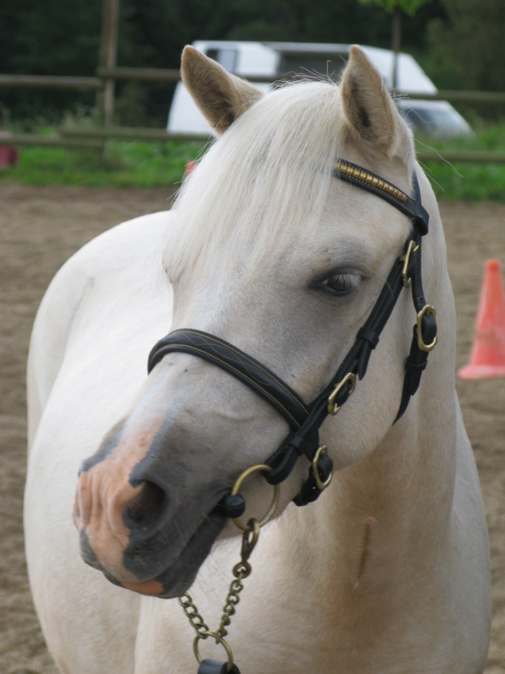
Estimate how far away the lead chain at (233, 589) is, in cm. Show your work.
Endpoints: (250, 519), (227, 673)
Actual span ≈ 16.1 cm
Span in pixels = √((250 − 227)² + (673 − 519)²) = 156 px
Focal length ≈ 2810 px
Distance from the camera = focal length × actual span / span in pixels = 2810 × 16.1 / 156 = 290.0 cm
